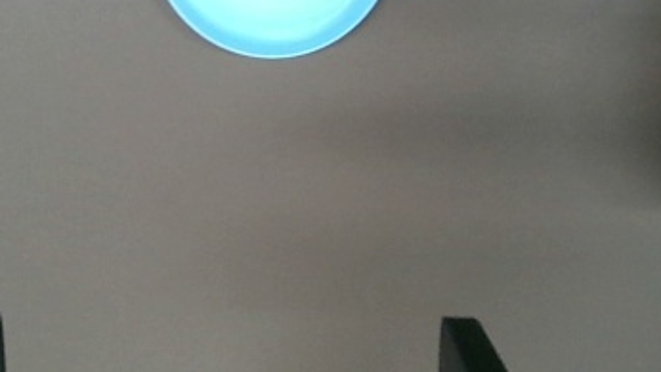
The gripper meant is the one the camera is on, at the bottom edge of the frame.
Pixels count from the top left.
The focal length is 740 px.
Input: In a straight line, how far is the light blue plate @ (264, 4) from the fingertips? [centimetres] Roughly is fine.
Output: I estimate 43 cm.
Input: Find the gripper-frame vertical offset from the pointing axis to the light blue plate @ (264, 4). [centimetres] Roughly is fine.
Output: It's 8 cm up.
